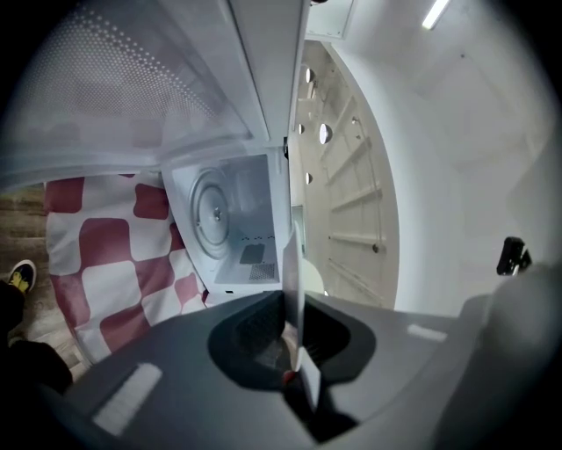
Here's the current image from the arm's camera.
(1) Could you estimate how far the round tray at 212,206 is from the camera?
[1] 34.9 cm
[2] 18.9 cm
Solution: 1
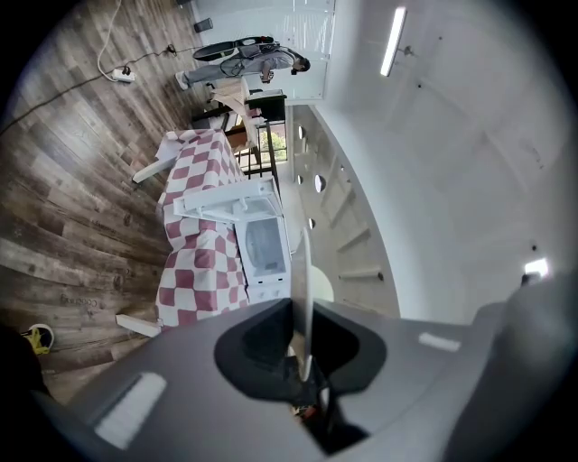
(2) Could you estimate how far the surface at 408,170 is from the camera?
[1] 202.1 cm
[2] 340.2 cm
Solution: 1
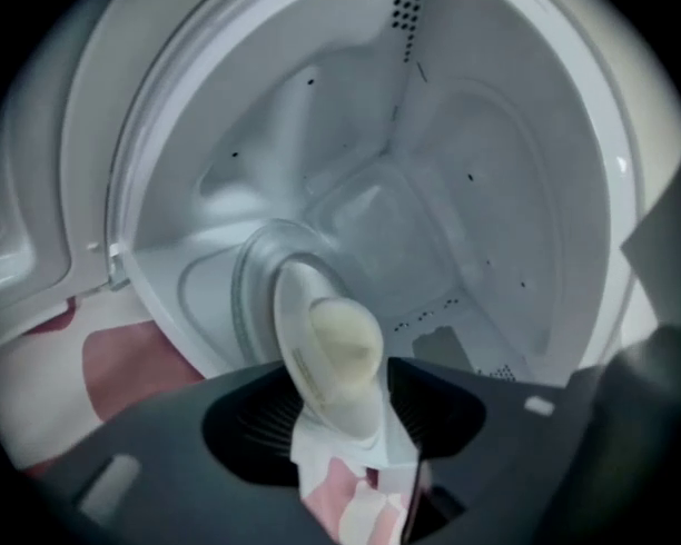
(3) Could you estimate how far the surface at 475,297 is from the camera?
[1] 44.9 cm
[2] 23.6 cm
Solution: 2
